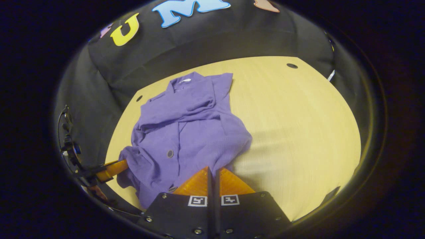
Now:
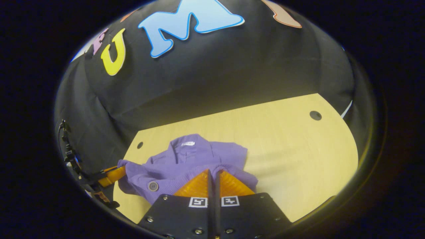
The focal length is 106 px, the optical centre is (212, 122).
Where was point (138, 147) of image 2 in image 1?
[137, 100]
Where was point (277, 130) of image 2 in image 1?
[256, 70]
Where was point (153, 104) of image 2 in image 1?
[156, 61]
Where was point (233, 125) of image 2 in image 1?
[221, 69]
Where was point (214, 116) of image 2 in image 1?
[207, 66]
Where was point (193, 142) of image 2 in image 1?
[190, 79]
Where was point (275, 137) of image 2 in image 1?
[253, 73]
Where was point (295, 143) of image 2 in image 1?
[270, 76]
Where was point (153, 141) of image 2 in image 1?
[153, 91]
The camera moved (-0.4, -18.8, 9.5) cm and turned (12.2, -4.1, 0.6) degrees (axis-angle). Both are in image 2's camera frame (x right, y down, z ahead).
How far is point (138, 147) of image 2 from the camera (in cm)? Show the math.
Match in image 1: (137, 100)
Lens distortion: too large to triangulate
Estimated depth ~ 47.2 cm
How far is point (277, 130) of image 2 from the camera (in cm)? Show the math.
Match in image 1: (256, 70)
Lens distortion: too large to triangulate
Estimated depth ~ 28.7 cm
